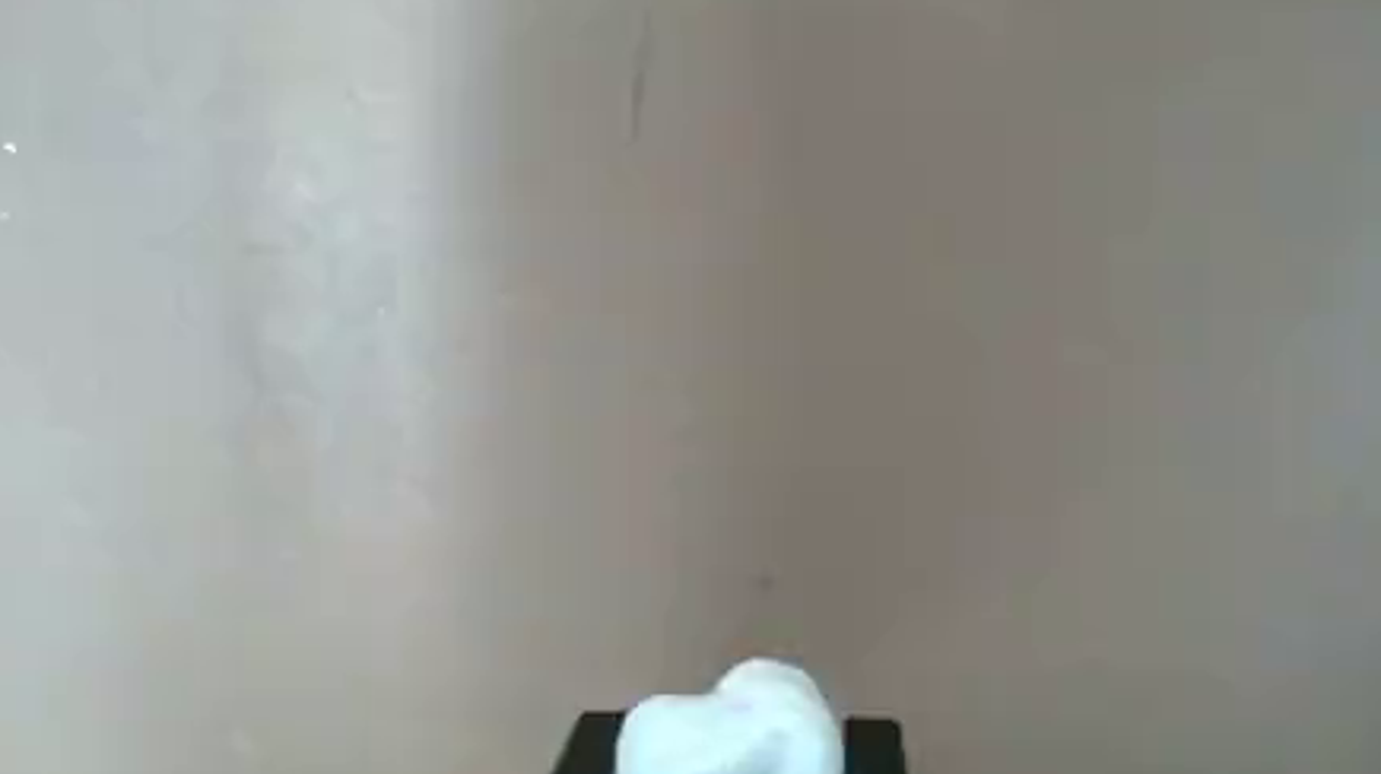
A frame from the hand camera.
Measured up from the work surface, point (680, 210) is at 0.0 cm.
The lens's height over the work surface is 21.5 cm.
